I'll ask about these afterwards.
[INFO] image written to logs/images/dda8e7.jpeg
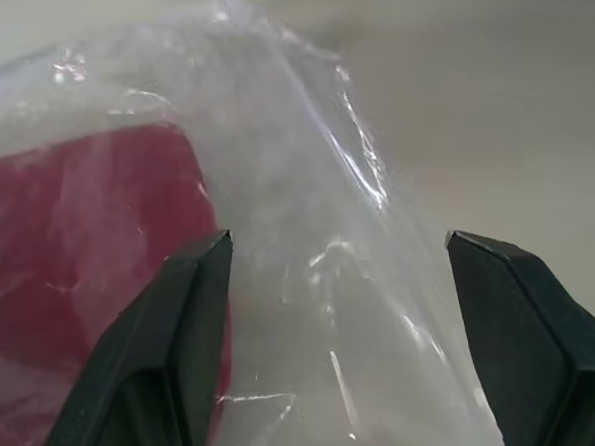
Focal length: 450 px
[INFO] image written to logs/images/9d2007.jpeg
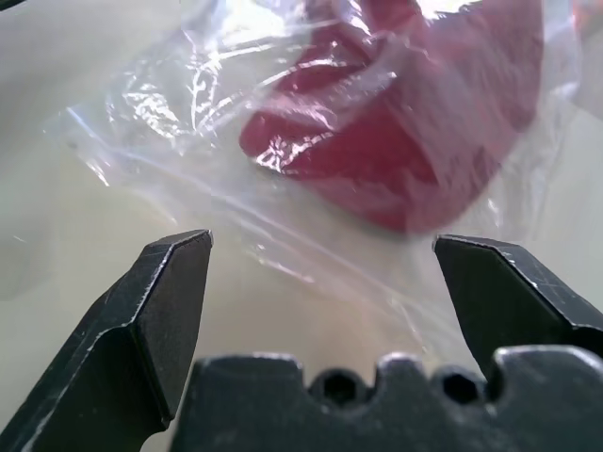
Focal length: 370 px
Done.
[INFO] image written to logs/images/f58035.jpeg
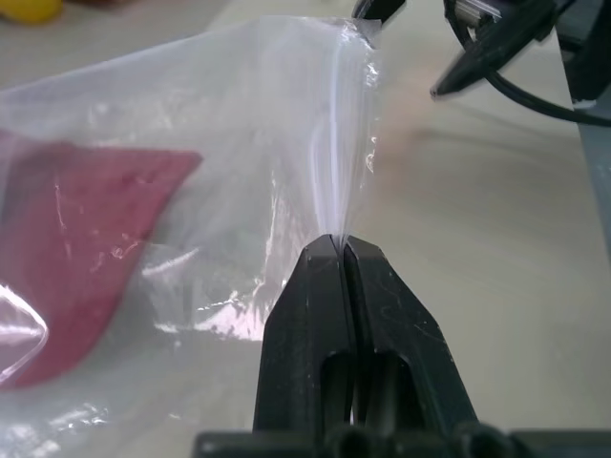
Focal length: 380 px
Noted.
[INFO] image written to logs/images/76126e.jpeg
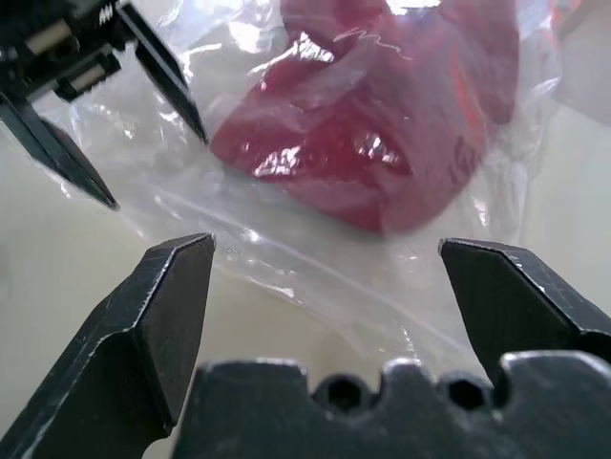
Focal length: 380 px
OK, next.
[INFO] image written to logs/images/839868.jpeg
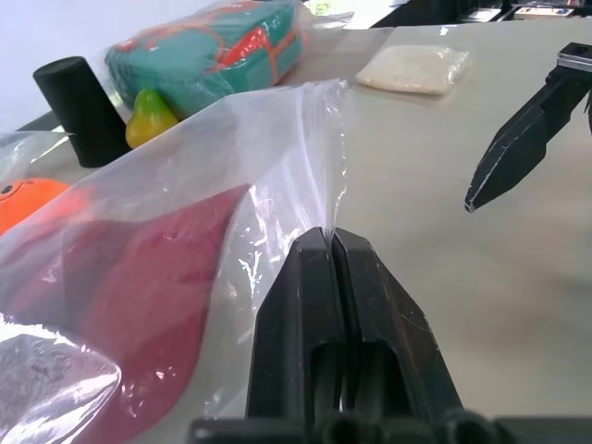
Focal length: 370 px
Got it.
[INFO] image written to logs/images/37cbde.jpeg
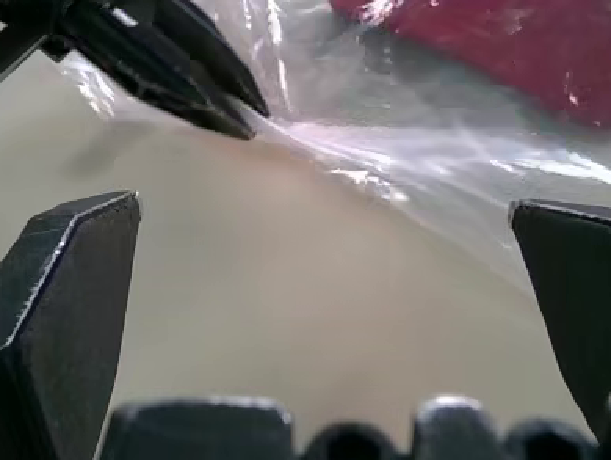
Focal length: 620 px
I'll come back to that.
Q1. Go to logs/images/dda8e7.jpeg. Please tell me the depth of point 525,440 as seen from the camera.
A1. 0.069 metres

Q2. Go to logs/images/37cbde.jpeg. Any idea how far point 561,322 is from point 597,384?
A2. 0.011 metres

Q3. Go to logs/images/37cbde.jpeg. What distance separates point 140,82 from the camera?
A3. 0.202 metres

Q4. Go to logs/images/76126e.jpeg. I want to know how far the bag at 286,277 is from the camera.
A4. 0.169 metres

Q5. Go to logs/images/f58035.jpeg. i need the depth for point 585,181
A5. 0.271 metres

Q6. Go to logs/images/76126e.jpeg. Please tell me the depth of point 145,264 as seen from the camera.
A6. 0.072 metres

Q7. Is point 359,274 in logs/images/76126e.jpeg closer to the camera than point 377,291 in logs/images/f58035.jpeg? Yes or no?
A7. no

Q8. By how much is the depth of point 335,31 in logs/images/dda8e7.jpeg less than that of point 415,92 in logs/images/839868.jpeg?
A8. 0.227 metres

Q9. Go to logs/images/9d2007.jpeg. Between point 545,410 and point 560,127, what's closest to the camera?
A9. point 545,410

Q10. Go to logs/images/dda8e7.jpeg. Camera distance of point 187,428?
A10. 0.065 metres

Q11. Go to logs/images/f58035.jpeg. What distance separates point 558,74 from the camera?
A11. 0.329 metres

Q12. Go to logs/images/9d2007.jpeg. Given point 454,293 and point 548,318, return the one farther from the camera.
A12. point 454,293

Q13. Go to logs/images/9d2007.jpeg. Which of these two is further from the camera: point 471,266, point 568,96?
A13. point 568,96

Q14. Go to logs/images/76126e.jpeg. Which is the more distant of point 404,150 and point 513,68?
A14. point 513,68

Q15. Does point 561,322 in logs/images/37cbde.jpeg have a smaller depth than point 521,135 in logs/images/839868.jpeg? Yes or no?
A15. yes

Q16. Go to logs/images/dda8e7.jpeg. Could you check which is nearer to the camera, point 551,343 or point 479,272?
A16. point 551,343

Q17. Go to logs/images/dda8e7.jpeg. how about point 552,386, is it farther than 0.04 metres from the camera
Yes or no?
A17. yes

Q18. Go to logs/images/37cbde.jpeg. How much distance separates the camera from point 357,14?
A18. 0.240 metres

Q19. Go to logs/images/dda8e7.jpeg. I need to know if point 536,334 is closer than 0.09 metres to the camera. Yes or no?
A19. yes

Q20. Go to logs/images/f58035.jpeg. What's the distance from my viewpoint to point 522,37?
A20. 0.184 metres

